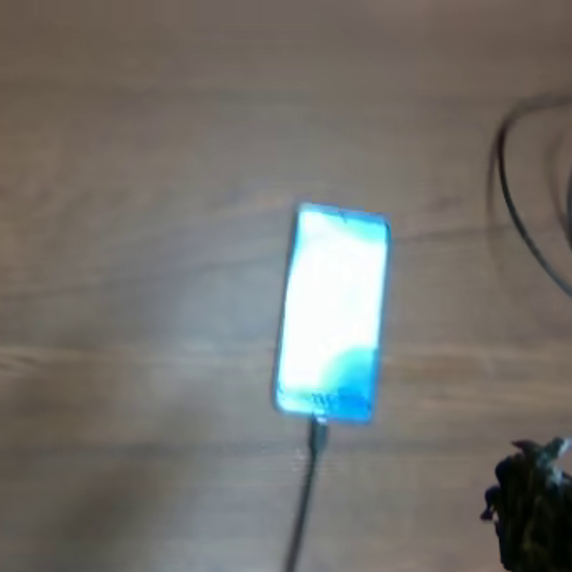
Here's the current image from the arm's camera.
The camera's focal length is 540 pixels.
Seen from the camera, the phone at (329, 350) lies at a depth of 41.2 cm.
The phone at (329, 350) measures 7.7 cm across.
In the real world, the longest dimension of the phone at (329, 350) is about 16.4 cm.
